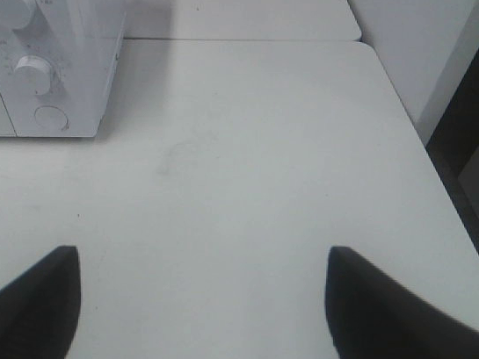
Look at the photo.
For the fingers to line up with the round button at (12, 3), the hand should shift 15.9 cm to the left.
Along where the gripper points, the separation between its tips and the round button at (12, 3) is 30.7 cm.
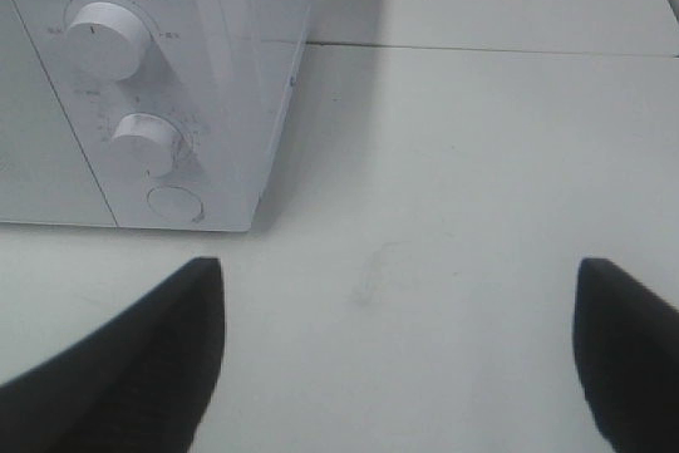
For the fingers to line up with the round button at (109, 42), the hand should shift 13.8 cm to the left.
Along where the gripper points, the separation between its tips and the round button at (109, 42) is 20.6 cm.
